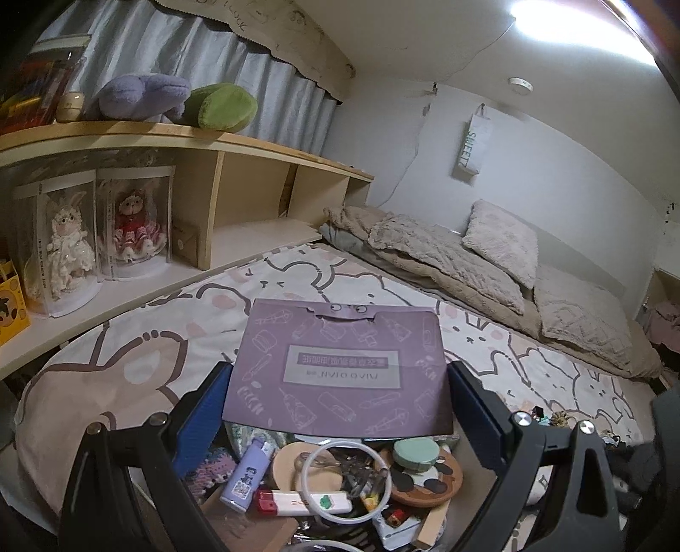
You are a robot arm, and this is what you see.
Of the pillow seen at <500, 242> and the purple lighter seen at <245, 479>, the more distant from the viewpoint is the pillow.
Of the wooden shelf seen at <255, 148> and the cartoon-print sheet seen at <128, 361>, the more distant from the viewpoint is the wooden shelf.
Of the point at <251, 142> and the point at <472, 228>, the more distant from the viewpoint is the point at <472, 228>.
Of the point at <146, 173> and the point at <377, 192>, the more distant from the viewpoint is the point at <377, 192>.
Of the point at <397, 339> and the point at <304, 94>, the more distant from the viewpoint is the point at <304, 94>.
